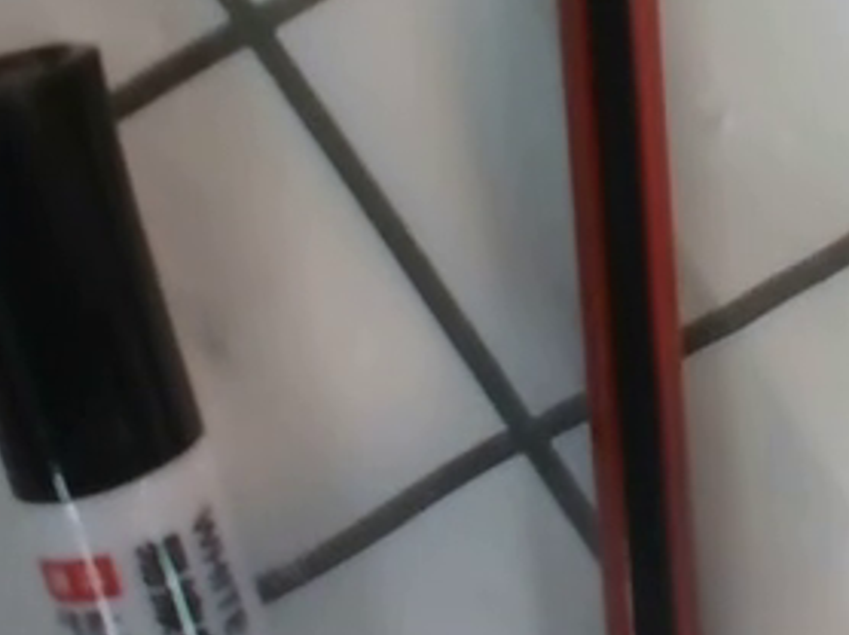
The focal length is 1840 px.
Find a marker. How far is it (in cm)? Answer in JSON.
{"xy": [7, 160], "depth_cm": 12.7}
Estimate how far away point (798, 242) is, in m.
0.142
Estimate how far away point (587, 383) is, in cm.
14.1
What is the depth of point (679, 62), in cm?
13.9
